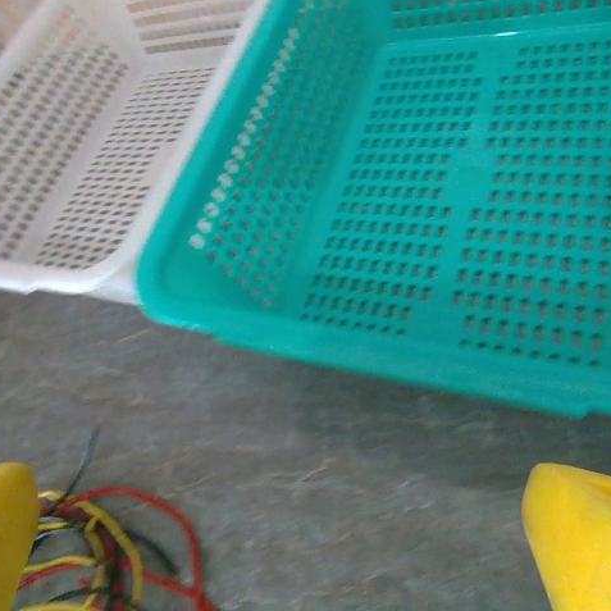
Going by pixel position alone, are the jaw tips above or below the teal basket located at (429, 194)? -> Below
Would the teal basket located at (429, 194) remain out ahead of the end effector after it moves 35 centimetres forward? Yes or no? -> No
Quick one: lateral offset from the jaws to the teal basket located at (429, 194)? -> Right: 10.0 centimetres
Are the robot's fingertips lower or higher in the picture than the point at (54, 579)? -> Higher
